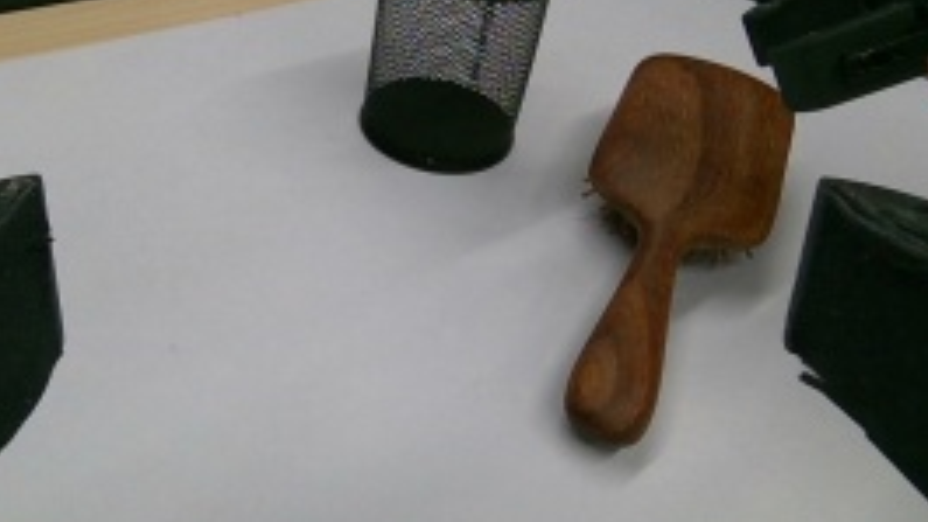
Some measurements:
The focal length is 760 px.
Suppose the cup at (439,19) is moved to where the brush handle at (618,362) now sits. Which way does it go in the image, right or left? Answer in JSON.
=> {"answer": "right"}
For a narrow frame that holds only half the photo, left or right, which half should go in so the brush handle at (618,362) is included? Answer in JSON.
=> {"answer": "right"}
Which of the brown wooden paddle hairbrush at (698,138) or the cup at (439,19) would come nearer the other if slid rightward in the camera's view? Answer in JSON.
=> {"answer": "the cup"}
